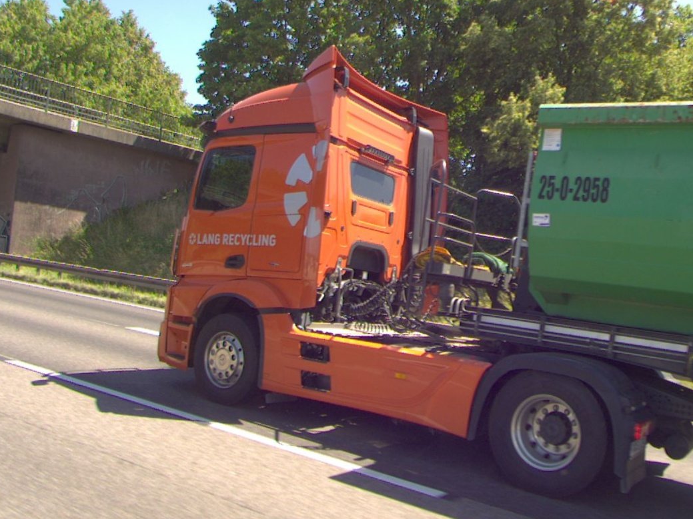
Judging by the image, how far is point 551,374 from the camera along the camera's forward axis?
17.8ft

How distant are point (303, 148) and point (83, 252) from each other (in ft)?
75.1

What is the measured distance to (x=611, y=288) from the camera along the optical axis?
5.21 m

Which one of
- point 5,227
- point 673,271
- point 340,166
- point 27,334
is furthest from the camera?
point 5,227

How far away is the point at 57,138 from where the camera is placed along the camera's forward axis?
30.2m

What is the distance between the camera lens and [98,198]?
3155 cm

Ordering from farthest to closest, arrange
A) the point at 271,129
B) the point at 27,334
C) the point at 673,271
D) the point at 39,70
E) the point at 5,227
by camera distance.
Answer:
the point at 39,70 → the point at 5,227 → the point at 27,334 → the point at 271,129 → the point at 673,271

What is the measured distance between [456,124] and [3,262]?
2230 cm

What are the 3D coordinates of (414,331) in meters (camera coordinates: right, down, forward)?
(0.73, 0.73, 6.89)

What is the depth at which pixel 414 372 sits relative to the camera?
19.4 feet

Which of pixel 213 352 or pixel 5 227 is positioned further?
pixel 5 227

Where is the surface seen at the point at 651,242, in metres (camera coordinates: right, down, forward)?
(2.38, -0.13, 4.89)

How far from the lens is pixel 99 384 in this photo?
7.80 metres

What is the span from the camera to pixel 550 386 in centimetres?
515

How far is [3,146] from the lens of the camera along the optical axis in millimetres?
30071

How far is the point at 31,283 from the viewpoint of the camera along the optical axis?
23.9m

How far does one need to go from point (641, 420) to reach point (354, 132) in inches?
151

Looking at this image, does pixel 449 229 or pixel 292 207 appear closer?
pixel 292 207

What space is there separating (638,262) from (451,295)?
2317 millimetres

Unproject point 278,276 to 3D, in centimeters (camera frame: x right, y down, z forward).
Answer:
(-70, 17, 720)

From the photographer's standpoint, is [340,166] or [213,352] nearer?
[340,166]

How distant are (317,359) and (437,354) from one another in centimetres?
122

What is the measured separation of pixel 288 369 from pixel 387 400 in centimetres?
118
